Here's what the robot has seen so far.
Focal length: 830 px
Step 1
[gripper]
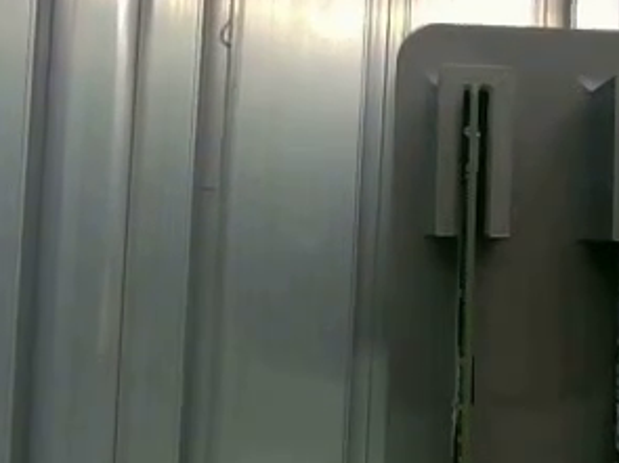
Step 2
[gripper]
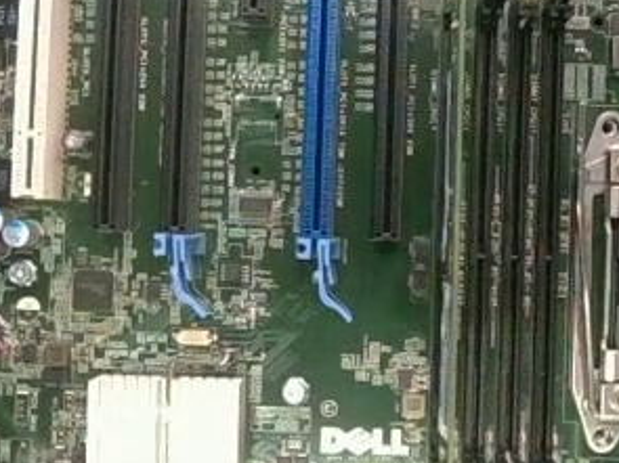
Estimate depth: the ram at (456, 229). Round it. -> 24 centimetres
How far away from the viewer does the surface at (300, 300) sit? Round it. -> 25 centimetres
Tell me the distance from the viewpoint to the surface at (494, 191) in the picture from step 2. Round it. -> 24 centimetres
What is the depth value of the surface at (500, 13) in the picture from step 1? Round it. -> 19 centimetres
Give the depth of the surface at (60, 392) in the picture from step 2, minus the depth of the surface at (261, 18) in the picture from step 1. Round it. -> 6 centimetres
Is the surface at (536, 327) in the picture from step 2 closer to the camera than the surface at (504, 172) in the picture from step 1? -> no
